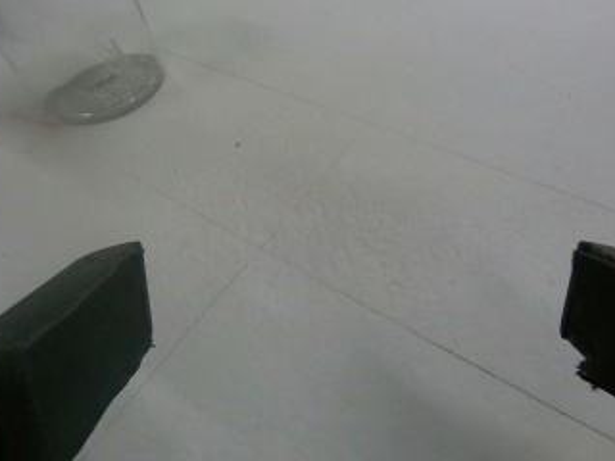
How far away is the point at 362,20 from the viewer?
0.287 m

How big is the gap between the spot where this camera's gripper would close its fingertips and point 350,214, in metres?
0.077

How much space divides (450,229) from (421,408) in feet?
0.250

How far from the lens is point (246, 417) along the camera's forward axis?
0.460ft

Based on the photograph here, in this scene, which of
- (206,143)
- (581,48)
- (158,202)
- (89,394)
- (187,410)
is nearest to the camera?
(89,394)

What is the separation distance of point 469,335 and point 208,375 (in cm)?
9.5

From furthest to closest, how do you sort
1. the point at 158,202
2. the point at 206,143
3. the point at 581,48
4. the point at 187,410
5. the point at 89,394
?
the point at 581,48 > the point at 206,143 > the point at 158,202 > the point at 187,410 > the point at 89,394

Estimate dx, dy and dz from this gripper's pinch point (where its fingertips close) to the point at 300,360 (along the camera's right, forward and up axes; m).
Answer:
(-0.014, 0.038, -0.040)

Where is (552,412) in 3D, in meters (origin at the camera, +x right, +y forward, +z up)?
(0.080, 0.133, -0.059)

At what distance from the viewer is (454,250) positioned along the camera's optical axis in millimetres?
172

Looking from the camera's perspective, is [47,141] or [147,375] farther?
[47,141]

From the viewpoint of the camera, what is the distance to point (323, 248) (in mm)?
178

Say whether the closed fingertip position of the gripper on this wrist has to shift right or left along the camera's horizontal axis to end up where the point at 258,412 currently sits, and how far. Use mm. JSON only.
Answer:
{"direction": "left", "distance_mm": 28}

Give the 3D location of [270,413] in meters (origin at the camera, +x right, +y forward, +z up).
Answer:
(-0.012, 0.140, -0.062)

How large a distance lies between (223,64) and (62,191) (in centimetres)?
12.4

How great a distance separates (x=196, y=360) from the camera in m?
0.153

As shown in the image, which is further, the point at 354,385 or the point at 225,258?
the point at 225,258

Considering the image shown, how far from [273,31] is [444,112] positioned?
0.137 metres

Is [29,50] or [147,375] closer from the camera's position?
[147,375]

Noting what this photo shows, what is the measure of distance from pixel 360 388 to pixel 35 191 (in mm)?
185

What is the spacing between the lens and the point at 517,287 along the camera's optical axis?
16.0cm

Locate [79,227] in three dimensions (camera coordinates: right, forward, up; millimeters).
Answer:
(-105, 195, 1)

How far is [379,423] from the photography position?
0.136 metres

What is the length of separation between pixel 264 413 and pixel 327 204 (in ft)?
0.305

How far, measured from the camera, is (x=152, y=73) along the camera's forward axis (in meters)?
0.260

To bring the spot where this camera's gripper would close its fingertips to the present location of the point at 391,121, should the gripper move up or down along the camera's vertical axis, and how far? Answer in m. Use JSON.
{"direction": "up", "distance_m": 0.064}

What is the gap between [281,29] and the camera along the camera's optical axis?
11.30 inches
